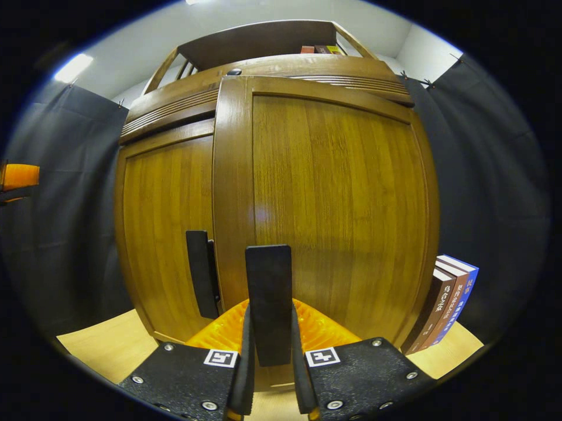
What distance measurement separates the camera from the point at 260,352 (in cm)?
10.5

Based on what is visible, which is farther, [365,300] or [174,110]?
[174,110]

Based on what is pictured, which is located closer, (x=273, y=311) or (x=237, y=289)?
(x=273, y=311)

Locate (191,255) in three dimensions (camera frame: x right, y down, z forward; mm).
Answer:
(-114, 66, 215)

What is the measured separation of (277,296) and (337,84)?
314 mm

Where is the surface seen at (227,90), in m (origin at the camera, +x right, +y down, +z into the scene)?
(-0.051, -0.139, 0.148)

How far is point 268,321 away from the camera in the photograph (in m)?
0.11

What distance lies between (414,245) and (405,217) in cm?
4.6

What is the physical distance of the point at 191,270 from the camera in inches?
8.47

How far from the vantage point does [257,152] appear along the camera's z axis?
15.7cm

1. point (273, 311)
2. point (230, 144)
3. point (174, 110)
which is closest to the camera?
point (273, 311)

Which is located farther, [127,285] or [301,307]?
[127,285]

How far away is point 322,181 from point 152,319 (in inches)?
18.44

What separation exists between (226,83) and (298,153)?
118 mm

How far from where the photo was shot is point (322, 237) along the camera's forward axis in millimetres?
169

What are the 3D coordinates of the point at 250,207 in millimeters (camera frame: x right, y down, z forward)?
(-25, -3, 152)

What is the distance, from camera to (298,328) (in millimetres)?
89

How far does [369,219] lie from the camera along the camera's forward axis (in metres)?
0.17

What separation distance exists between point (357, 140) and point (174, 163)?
26.0 cm

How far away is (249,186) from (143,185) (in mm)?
243

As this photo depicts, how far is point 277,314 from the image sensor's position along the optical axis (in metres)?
0.11

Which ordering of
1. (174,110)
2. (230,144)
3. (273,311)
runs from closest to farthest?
(273,311)
(230,144)
(174,110)

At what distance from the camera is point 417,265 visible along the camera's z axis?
0.19 m
